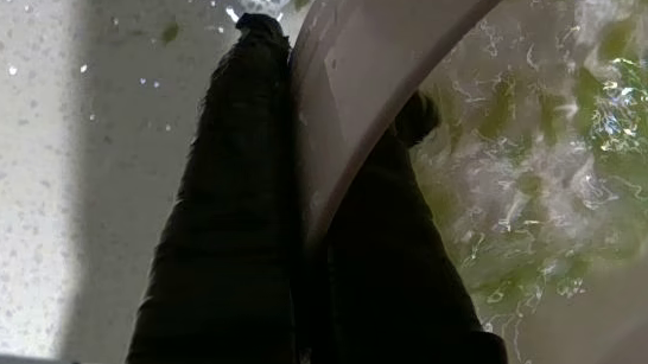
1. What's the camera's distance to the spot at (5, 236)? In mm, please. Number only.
324
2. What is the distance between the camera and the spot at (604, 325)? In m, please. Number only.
0.188
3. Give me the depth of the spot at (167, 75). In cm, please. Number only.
31.0
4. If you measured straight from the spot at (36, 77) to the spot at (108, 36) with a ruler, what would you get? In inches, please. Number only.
1.3
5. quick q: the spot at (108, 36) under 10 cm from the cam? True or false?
false
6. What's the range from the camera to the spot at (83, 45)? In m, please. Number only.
0.293
